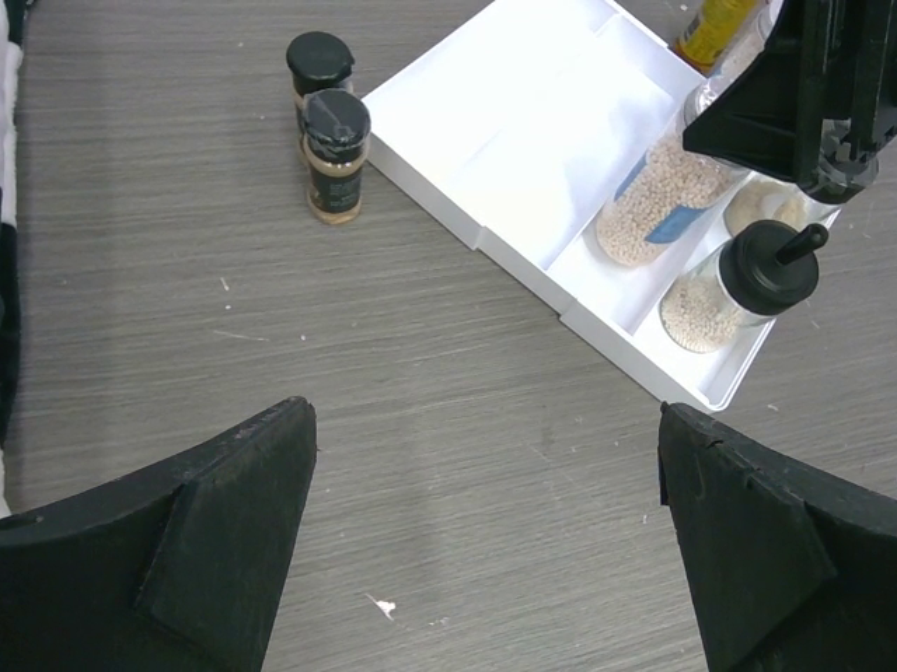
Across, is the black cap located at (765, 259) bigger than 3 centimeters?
Yes.

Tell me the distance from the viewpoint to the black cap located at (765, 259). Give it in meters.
0.391 meters.

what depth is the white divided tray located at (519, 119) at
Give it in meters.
0.525 meters.

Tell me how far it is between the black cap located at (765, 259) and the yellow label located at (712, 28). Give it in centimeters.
27.8 centimeters.

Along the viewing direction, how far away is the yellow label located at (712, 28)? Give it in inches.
21.5 inches.

